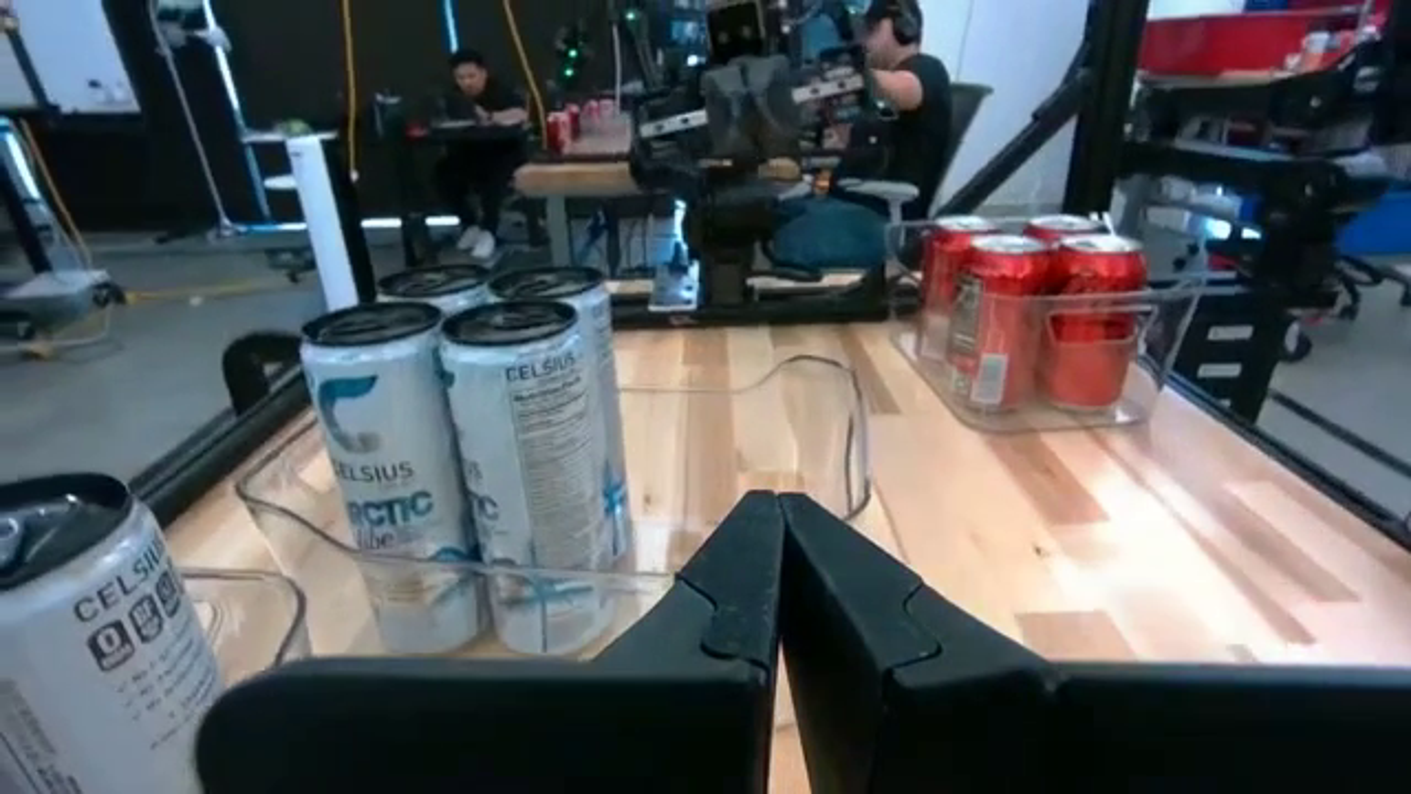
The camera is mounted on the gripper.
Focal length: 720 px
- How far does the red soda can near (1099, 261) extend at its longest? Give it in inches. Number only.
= 5.0
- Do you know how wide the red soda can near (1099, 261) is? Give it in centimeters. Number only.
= 6.1
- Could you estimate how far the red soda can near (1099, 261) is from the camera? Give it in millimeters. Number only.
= 491
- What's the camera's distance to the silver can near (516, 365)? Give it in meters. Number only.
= 0.275
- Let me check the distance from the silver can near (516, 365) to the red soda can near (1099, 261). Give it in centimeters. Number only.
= 41.4
